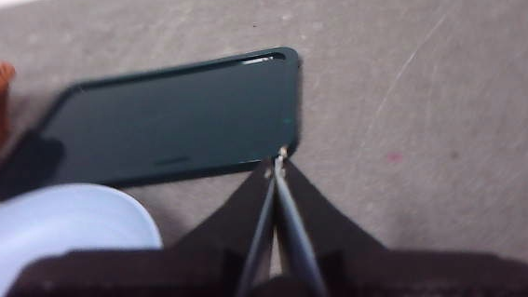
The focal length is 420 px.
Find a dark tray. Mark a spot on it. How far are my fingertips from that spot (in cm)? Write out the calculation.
Where the fingertips would meet: at (278, 188), depth ≈ 12.3 cm
Dark tray: at (176, 117), depth ≈ 37.2 cm
Forward = object depth − fingertip depth = 37.2 − 12.3 = 24.9 cm
Right of the fingertips ≈ -8.9 cm
Down from the fingertips ≈ -0.3 cm
Distance = √(forward² + right² + down²) = √(24.9² + (-8.9)² + (-0.3)²) = 26.4 cm
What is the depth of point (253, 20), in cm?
52.5
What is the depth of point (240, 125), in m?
0.344
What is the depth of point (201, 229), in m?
0.087
